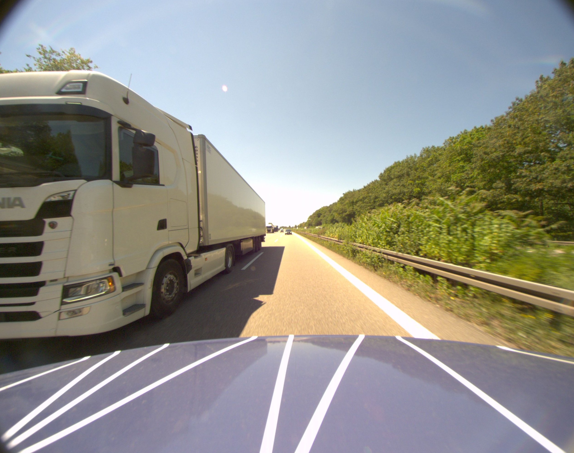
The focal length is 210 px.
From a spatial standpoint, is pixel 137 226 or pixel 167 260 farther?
pixel 167 260

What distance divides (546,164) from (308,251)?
24.8 metres

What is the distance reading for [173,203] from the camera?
4100 mm

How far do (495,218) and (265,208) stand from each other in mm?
15524

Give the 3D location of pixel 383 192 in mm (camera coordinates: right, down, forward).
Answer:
(27570, -9670, 58929)

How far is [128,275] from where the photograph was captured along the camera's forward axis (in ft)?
9.66

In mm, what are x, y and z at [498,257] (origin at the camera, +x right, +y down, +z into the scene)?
(4025, 602, 3845)

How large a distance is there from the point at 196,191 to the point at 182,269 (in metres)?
1.86

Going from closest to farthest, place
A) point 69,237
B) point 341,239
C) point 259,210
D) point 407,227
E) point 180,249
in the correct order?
point 69,237
point 180,249
point 407,227
point 341,239
point 259,210

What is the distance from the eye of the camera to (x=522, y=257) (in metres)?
3.71

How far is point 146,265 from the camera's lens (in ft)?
10.9

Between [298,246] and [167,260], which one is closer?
[167,260]

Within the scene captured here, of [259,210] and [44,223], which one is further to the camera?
[259,210]

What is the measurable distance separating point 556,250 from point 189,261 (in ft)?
25.2

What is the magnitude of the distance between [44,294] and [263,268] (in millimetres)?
6535

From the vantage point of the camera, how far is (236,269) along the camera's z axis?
880 centimetres

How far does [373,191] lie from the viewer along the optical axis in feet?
220

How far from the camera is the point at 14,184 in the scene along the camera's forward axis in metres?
2.77

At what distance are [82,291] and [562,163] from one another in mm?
33011

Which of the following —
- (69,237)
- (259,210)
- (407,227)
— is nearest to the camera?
(69,237)

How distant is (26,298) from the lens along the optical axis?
2.65m

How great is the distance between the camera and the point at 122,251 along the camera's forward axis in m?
2.90

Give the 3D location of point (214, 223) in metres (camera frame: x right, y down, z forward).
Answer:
(-2.10, -0.09, 6.11)
